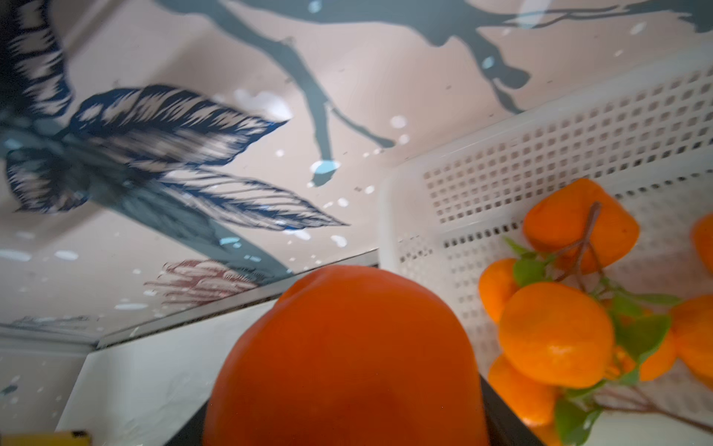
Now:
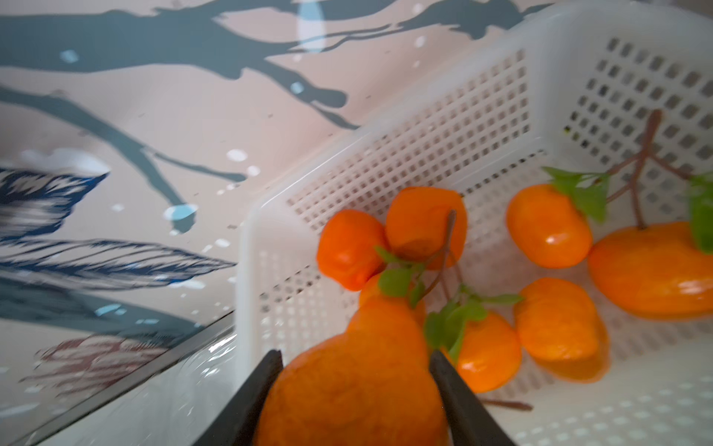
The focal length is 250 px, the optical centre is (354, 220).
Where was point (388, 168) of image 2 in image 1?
[539, 158]
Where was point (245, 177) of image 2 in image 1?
[394, 144]
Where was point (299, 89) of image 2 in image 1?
[488, 65]
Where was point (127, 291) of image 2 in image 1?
[250, 229]
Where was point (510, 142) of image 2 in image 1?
[686, 152]
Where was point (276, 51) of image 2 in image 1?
[490, 22]
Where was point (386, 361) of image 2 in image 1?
moved
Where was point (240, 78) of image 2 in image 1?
[443, 46]
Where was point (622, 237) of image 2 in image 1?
out of view
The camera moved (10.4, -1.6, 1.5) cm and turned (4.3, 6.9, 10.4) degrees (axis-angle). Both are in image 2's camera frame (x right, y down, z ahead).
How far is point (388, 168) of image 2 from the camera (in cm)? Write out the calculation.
In image 1: (539, 158)
Lens distortion: small
Without the rotation = (539, 158) rotated by (-4.3, -6.9, -10.4) degrees = (482, 155)
Parallax in x = 482 - 388 = 94 px
Pixels from centre = 482 - 354 = 128 px
Depth = (focal length * move right - pixels from centre * move ahead) / parallax = (250 * 10.4 - 128 * 1.5) / 94 = (2600 - 192) / 94 = 2408 / 94 = 25.6 cm
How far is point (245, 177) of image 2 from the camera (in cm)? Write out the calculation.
In image 1: (394, 144)
Lens distortion: small
Without the rotation = (394, 144) rotated by (-4.3, -6.9, -10.4) degrees = (351, 161)
Parallax in x = 351 - 245 = 106 px
Pixels from centre = 351 - 354 = -3 px
Depth = (focal length * move right - pixels from centre * move ahead) / parallax = (250 * 10.4 - (-3) * 1.5) / 106 = (2600 - (-4.5)) / 106 = 2604.5 / 106 = 24.6 cm
